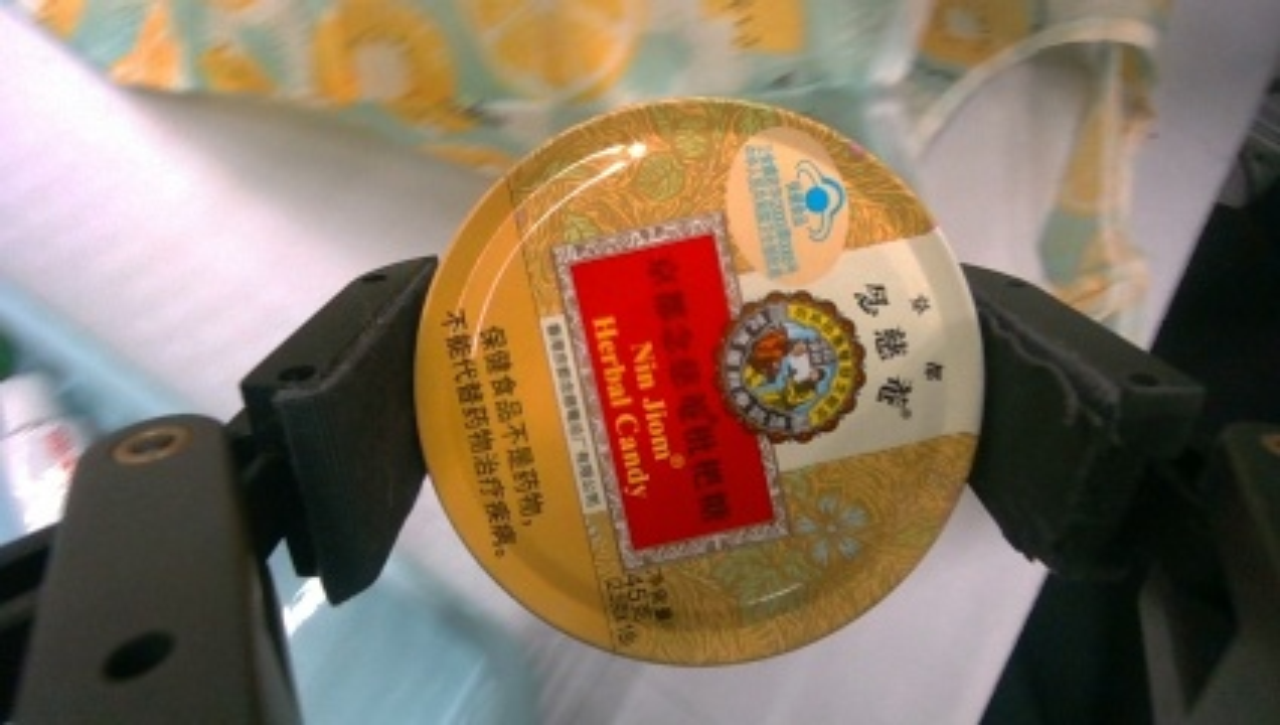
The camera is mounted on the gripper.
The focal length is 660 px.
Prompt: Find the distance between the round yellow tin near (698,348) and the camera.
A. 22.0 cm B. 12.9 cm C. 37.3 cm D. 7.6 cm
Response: D

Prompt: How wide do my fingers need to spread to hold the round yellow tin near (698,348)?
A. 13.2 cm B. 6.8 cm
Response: B

